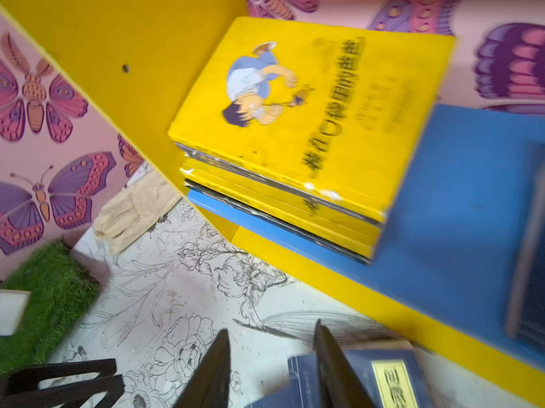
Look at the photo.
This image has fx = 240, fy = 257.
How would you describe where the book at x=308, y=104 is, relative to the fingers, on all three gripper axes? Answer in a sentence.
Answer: In the end effector's own frame, reaching the book at x=308, y=104 takes a move of 32 mm to the right, 69 mm up and 148 mm forward.
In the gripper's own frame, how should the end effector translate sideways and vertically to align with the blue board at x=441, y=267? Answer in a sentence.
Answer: In the gripper's own frame, pointing the fingers straight at the blue board at x=441, y=267 calls for a shift of 132 mm to the right and 34 mm down.
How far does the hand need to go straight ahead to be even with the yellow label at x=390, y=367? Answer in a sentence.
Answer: Only counting the approach direction, the yellow label at x=390, y=367 is forward of the fingertip plane by 81 mm.
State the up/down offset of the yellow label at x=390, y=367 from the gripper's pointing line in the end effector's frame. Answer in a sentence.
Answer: For the arm to point straight at the yellow label at x=390, y=367, its up/down shift in the gripper's own frame is 154 mm down.
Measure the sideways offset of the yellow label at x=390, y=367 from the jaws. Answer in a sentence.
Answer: The left-right offset of the yellow label at x=390, y=367 with respect to the end effector is 119 mm to the right.
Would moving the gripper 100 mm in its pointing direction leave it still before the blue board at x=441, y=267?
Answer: no
